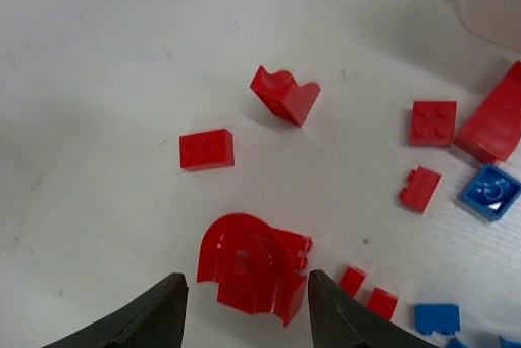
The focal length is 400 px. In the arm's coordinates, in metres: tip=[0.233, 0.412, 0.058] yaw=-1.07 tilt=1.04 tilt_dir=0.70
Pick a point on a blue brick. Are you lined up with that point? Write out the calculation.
Blue brick: pixel (493, 190)
Where the gripper would land, going straight down: (259, 280)
Offset right in the image ≈ 0.088 m
Offset up in the image ≈ 0.032 m
Image right, in the arm's axes = (cos(yaw), sin(yaw)) = (cos(-1.07), sin(-1.07)) = (0.480, -0.877)
Image up, in the arm's axes = (-sin(yaw), cos(yaw)) = (0.877, 0.480)
Move = offset right · image right + offset up · image up = 0.088 · (0.480, -0.877) + 0.032 · (0.877, 0.480) = (0.070, -0.062) m
New position = tip + move = (0.233, 0.412) + (0.070, -0.062) = (0.303, 0.350) m
Distance to move = √(0.070² + (-0.062)²) = 0.094 m
Lined up (within 0.02 m)? 0.094 ≥ 0.02, so no
